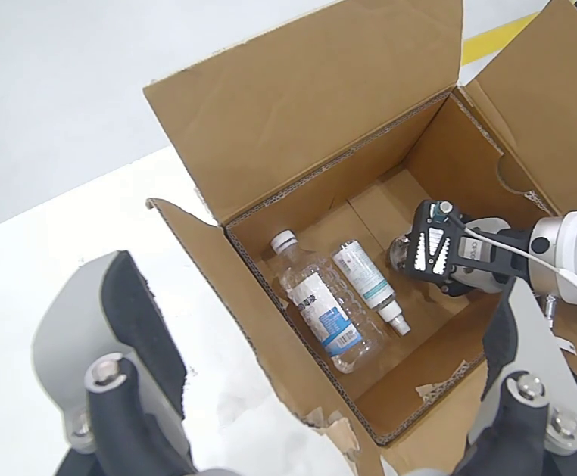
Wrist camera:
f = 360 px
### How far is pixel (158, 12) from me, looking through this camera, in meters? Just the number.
1.338

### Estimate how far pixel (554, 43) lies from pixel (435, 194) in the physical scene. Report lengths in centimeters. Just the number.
23.2

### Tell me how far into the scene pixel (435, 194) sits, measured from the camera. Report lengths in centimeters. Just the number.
51.5

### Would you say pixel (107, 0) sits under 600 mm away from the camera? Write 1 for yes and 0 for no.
0

